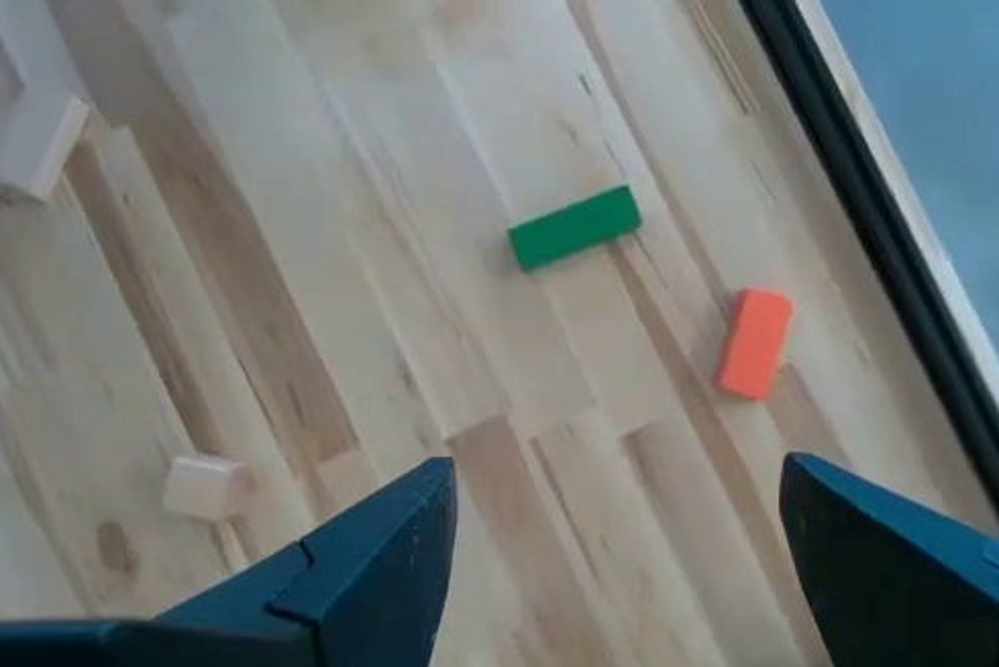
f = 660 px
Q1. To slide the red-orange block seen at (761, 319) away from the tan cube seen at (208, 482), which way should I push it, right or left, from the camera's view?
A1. Right.

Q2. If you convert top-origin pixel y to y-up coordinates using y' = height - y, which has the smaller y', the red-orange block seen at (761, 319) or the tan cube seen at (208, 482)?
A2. The tan cube.

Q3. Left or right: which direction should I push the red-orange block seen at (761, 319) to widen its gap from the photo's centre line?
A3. Right.

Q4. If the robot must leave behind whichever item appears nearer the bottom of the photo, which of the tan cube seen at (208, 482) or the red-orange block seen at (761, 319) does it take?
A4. The red-orange block.

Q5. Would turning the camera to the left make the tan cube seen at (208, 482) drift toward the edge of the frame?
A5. No.

